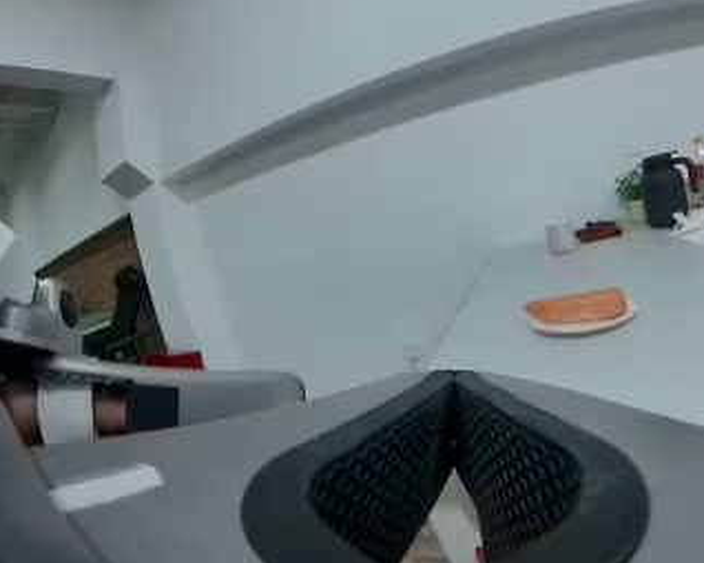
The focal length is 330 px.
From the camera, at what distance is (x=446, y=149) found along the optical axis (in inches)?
43.74

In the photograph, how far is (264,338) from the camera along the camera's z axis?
1903mm

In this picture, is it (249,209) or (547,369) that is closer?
(547,369)

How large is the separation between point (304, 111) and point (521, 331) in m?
1.172

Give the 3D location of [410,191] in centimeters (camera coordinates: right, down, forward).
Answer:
(21.4, -33.7, 123.2)

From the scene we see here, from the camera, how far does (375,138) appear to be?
1.240 metres

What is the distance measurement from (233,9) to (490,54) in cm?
123.5

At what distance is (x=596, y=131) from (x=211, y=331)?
2.113m

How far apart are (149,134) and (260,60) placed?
0.900 metres

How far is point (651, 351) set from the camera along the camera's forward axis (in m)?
0.315

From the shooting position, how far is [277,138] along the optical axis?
148.3cm

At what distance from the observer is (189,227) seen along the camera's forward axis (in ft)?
6.307

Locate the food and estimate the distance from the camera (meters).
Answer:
(583, 309), 0.437 meters

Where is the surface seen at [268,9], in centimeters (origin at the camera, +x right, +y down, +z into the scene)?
(-44.0, -112.0, 118.9)

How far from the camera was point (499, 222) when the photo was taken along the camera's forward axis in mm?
1096

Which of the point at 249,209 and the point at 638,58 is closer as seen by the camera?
the point at 638,58

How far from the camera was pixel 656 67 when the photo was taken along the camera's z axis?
2.088 ft

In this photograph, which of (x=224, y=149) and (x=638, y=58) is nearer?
(x=638, y=58)
